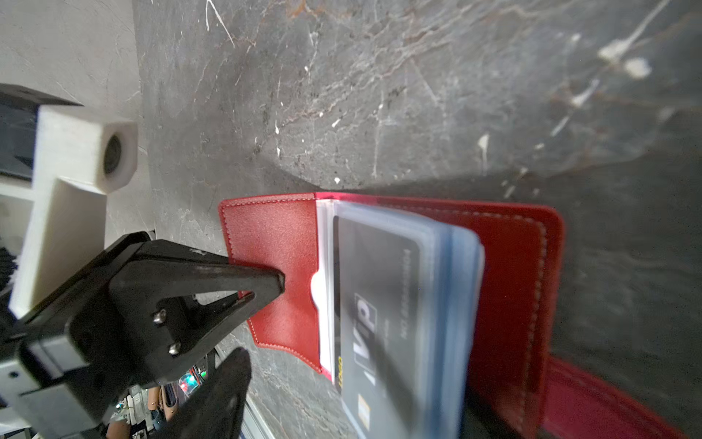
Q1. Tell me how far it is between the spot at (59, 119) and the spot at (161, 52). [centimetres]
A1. About 30.3 centimetres

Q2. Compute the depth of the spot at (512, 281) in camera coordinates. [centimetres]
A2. About 7.4 centimetres

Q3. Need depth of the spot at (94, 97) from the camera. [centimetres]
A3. About 46.9 centimetres

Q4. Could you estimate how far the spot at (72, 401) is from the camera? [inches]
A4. About 4.1 inches

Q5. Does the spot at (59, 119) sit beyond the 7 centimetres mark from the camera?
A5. Yes

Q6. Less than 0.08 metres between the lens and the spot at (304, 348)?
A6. No

